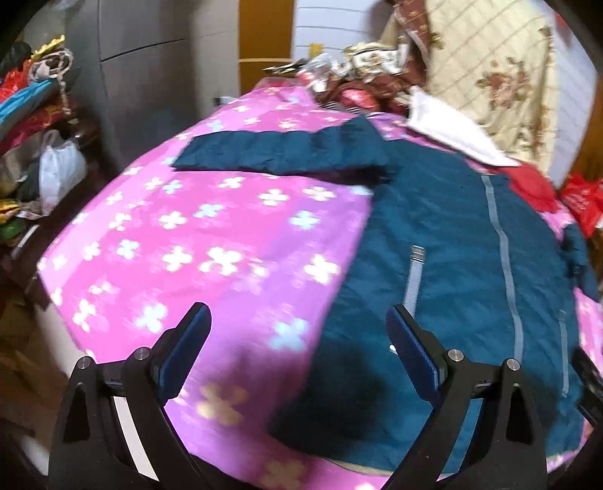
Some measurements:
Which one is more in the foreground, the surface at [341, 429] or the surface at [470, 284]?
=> surface at [341, 429]
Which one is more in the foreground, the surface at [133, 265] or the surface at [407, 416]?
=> surface at [407, 416]
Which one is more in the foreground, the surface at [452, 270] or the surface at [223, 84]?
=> surface at [452, 270]
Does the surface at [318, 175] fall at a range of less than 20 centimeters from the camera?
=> No
